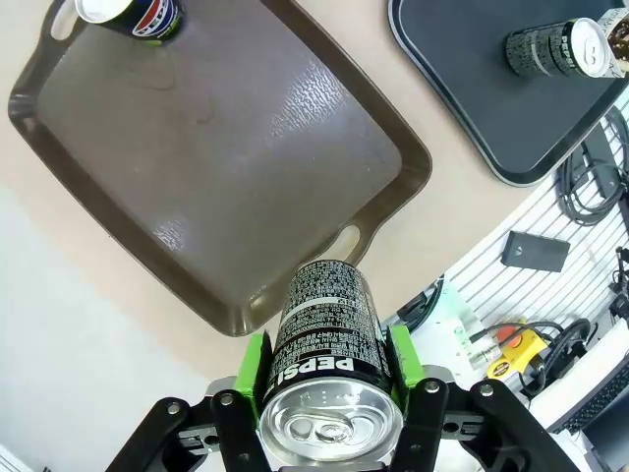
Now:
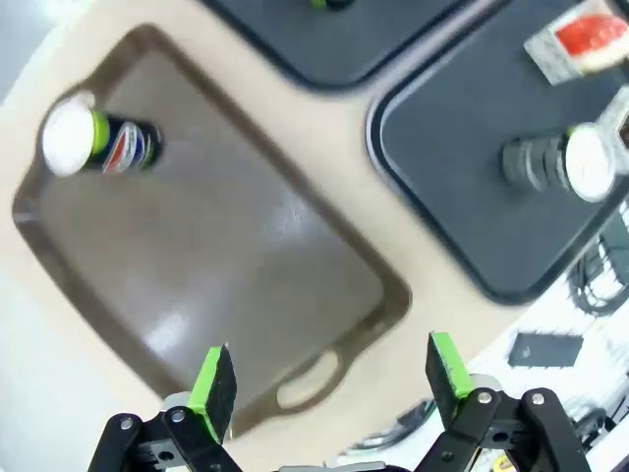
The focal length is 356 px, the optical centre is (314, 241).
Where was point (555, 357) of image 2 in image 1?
[545, 261]
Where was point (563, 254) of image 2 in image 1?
[558, 144]
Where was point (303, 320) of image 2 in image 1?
[324, 190]
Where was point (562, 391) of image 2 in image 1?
[550, 298]
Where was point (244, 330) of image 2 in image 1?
[262, 205]
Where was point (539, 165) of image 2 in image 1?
[544, 48]
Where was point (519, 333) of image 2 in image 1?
[511, 232]
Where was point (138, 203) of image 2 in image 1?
[152, 78]
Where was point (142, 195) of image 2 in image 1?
[158, 70]
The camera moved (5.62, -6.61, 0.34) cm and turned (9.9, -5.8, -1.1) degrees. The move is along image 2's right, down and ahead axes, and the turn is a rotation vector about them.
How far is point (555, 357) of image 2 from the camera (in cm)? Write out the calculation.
Match in image 1: (545, 261)
Lens distortion: too large to triangulate
Estimated depth ≈ 49.5 cm
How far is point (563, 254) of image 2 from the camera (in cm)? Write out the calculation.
Match in image 1: (558, 144)
Lens distortion: too large to triangulate
Estimated depth ≈ 32.0 cm
